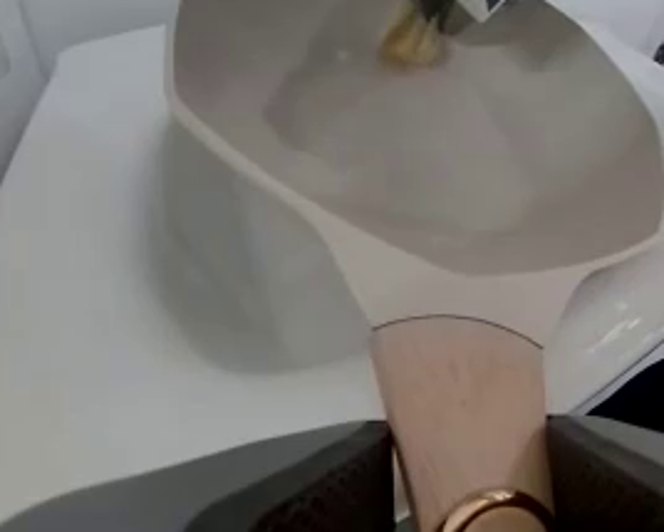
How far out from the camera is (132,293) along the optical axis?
0.602 ft

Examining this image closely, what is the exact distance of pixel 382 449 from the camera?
0.087 meters

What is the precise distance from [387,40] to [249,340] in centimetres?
26.4

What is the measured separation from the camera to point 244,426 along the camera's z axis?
0.506 ft

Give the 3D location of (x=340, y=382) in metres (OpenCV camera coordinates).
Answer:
(0.002, 0.048, 0.156)

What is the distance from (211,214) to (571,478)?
0.194m

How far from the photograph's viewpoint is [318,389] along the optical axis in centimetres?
15.6

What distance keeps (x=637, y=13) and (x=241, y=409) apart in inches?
30.08

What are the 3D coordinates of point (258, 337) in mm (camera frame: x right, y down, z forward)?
(-32, 31, 170)

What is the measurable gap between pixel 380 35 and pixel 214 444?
312mm

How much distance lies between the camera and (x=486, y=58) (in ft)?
0.902

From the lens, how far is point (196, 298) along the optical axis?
18.2cm

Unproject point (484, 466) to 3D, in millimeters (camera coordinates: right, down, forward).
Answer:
(33, 49, 79)

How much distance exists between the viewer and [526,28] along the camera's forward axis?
247 millimetres

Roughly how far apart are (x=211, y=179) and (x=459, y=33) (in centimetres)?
22.9

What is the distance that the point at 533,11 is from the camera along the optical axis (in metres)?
0.238

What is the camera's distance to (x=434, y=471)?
8.1 cm

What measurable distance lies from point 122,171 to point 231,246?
9.5cm
